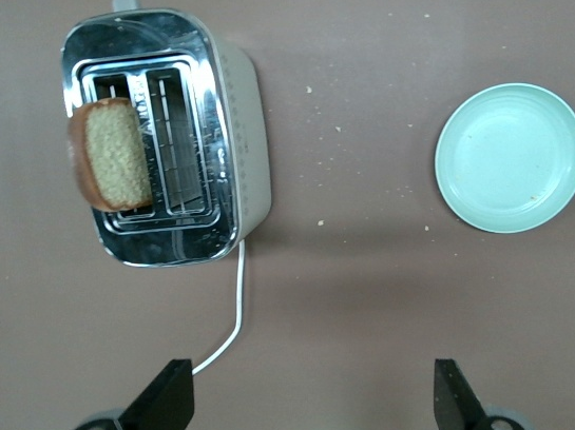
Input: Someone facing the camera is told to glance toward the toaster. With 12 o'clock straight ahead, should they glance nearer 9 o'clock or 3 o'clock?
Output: 3 o'clock
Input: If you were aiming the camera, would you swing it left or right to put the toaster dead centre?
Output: left
